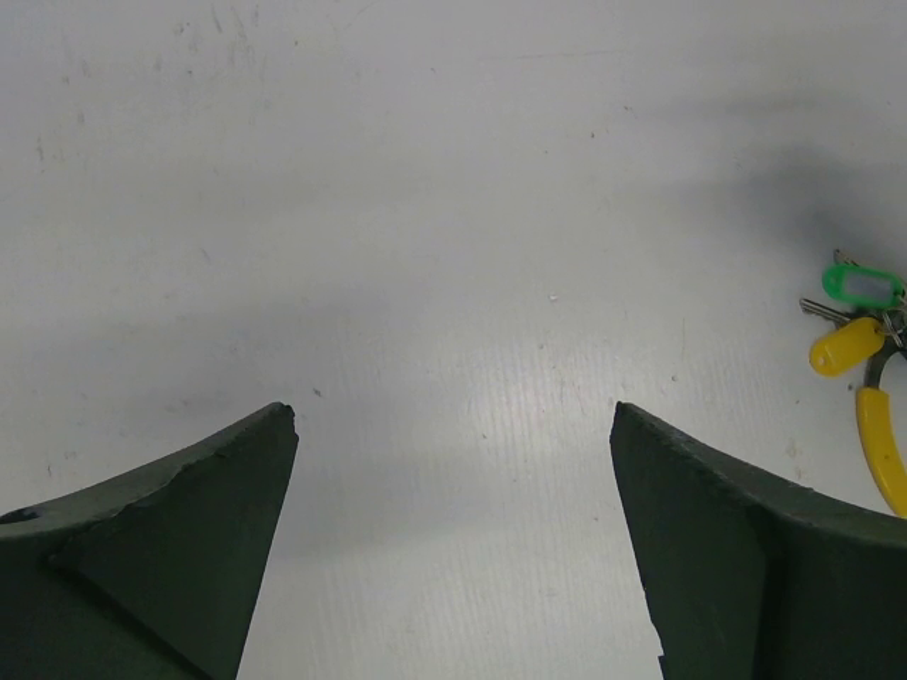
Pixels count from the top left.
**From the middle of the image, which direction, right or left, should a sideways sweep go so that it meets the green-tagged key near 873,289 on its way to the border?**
right

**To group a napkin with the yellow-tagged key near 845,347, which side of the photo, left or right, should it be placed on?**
right

